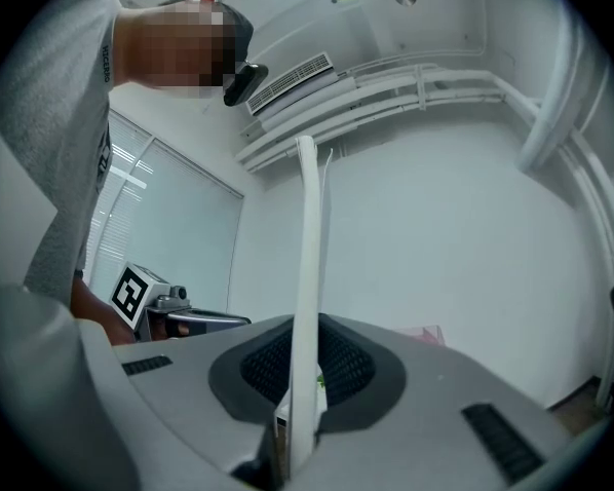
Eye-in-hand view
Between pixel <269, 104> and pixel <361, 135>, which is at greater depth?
As for pixel <269, 104> and pixel <361, 135>, the farther away is pixel <361, 135>.
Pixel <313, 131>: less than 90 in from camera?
Yes.
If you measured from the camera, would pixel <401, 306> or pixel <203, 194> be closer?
Depth-wise, of pixel <401, 306> and pixel <203, 194>, the nearer is pixel <401, 306>.
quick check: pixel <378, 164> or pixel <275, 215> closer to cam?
From the camera's viewpoint, the closer of pixel <378, 164> and pixel <275, 215> is pixel <378, 164>.
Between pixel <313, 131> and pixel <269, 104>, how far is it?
Measured point to point, pixel <269, 104> and pixel <313, 131> are 18.8 in apart.
